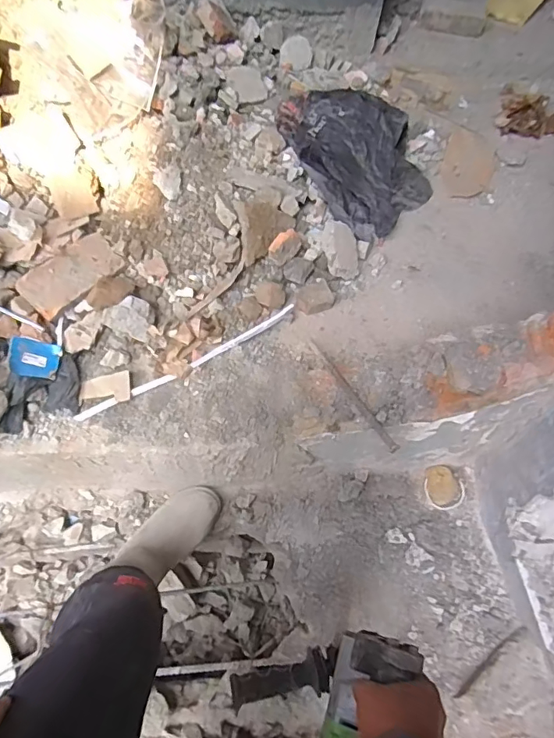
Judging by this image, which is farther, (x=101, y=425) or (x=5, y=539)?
(x=5, y=539)

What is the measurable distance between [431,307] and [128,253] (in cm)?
69.0

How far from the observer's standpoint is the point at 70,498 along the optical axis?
3.681ft

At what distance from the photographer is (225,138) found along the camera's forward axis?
3.942ft

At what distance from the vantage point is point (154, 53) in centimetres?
116.5

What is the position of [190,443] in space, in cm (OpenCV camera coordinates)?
(-16.4, 14.2, 94.1)

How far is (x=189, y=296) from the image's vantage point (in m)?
1.057

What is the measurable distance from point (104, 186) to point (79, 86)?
231 mm

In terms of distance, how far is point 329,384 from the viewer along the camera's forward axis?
0.965 metres

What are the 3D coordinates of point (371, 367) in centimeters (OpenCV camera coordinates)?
(18.2, -0.4, 94.6)

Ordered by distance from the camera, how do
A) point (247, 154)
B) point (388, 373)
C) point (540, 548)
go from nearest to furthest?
point (388, 373) → point (540, 548) → point (247, 154)

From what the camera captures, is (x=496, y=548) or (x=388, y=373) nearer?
(x=388, y=373)

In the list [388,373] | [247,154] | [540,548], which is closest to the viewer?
[388,373]

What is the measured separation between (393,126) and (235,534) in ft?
3.648

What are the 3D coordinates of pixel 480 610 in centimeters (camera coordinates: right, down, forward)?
(43.0, 51.1, 104.4)

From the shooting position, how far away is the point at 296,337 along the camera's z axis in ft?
3.559

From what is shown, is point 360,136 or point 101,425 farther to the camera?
point 360,136

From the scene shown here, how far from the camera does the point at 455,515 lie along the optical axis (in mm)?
1139

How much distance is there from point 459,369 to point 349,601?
54.9 centimetres

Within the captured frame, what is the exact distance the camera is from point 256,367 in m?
1.013

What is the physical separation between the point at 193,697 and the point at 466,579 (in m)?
0.629

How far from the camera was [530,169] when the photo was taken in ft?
4.637

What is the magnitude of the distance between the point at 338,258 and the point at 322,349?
21.4 centimetres
